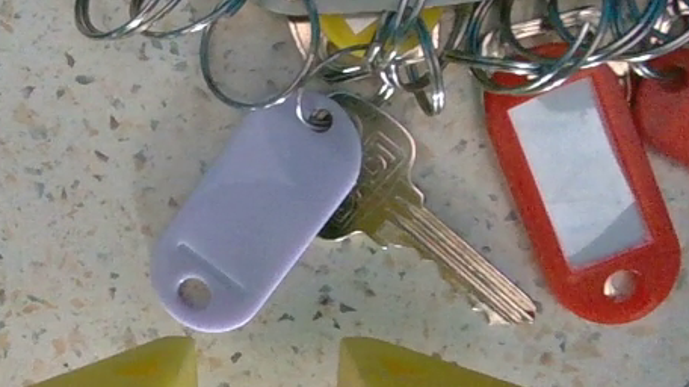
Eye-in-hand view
Q1. Would you be wrong to say the red tag at (580,185) is in neither the centre nor the right of the picture?
A1. Yes

Q2. If the red tag at (580,185) and the brass-coloured key at (422,230) traded places in a tray, with the brass-coloured key at (422,230) moving to where the red tag at (580,185) is, which way in the image would the brass-coloured key at (422,230) move, right or left?
A2. Right

